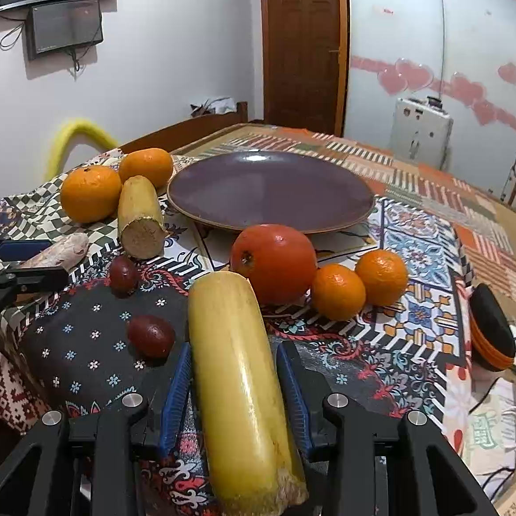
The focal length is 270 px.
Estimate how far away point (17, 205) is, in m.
0.351
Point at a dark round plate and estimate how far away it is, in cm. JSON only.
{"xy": [239, 190], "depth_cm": 26.5}
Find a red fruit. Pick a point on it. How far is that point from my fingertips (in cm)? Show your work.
Where the fingertips would meet: pixel (232, 358), depth ≈ 12.9 cm
Red fruit: pixel (276, 258), depth ≈ 13.8 cm
Ahead = object depth - fingertip depth = 13.8 - 12.9 = 0.9 cm
Right of the fingertips ≈ 2.2 cm
Down from the fingertips ≈ -4.9 cm
Total distance = sqrt(ahead^2 + right^2 + down^2) = sqrt(0.9^2 + 2.2^2 + (-4.9)^2) = 5.4 cm
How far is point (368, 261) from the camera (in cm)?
15.3
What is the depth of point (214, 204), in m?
0.242
